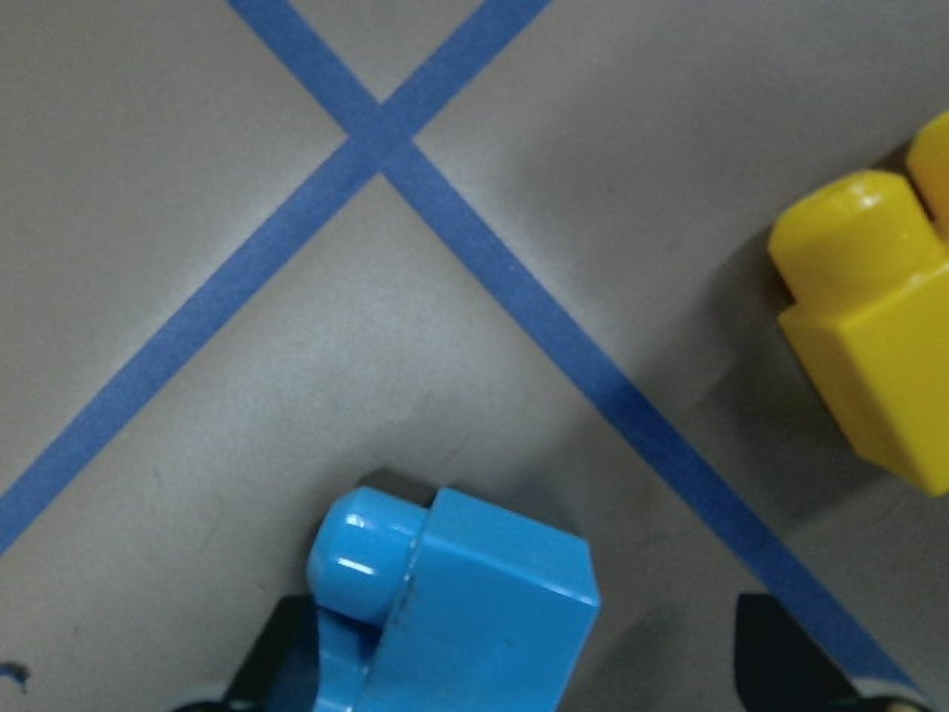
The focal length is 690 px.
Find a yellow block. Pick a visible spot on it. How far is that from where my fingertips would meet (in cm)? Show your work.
Where the fingertips would meet: at (531, 605), depth ~ 16.0 cm
Yellow block: at (862, 258), depth ~ 12.6 cm
Ahead = object depth - fingertip depth = 12.6 - 16.0 = -3.4 cm
Right of the fingertips ~ 5.8 cm
Down from the fingertips ~ -7.6 cm
Straight-line distance = sqrt(ahead**2 + right**2 + down**2) = sqrt((-3.4)**2 + 5.8**2 + (-7.6)**2) = 10.1 cm
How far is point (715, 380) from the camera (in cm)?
15.6
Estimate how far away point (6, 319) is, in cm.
16.3
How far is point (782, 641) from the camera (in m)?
0.124
